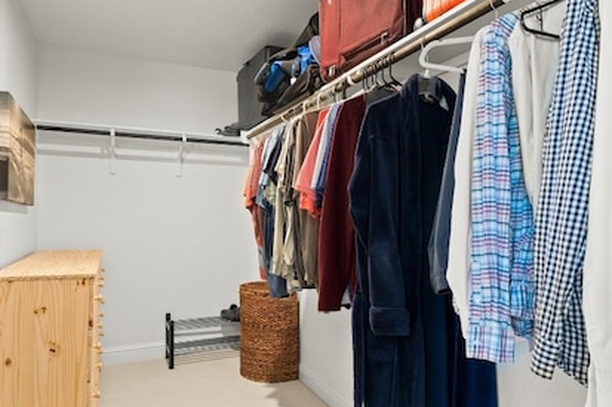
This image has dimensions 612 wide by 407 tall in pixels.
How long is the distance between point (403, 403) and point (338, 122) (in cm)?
94

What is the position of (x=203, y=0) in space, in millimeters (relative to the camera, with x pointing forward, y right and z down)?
(2868, -570, -1144)

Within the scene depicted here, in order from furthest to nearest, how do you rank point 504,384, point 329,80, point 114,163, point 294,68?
1. point 114,163
2. point 294,68
3. point 329,80
4. point 504,384

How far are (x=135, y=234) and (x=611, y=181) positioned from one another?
3.62 m

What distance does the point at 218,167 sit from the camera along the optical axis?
4.13 meters

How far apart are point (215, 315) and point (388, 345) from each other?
9.86 ft

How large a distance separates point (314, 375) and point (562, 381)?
1.94 meters

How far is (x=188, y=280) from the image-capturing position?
401 cm

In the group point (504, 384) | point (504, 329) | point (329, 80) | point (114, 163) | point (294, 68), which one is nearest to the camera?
point (504, 329)

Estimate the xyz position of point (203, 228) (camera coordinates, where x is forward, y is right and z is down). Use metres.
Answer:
(4.08, -0.85, 0.22)

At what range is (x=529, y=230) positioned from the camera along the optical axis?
101cm

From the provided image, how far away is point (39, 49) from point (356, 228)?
331 cm

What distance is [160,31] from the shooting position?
11.0ft

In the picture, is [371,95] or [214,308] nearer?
[371,95]

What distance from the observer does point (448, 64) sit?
1.82 meters

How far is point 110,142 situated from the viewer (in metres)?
3.82

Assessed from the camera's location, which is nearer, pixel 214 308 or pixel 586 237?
pixel 586 237

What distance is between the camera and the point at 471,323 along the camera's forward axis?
0.99 meters

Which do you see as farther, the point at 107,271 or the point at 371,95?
the point at 107,271

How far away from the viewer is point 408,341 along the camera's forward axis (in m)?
1.28

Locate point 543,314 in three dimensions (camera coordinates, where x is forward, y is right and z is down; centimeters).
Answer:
(84, 44, 20)

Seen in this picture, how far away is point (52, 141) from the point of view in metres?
3.68

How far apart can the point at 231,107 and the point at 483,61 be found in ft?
10.9
